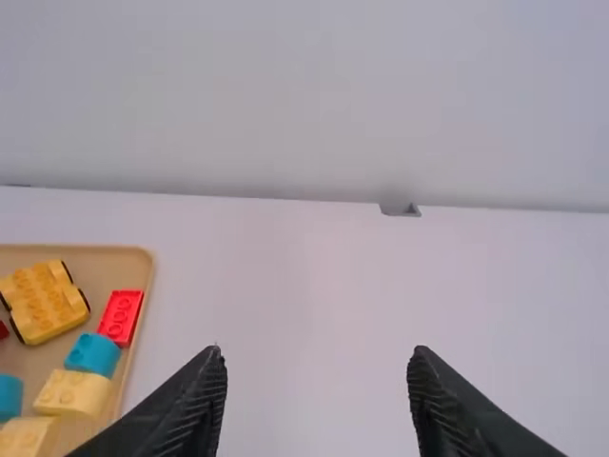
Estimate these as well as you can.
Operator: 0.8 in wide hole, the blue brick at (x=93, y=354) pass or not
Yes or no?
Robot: no
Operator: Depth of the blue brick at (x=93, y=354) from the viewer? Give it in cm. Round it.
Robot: approximately 33 cm
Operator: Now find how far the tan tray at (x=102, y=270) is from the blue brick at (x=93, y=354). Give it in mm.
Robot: approximately 129 mm
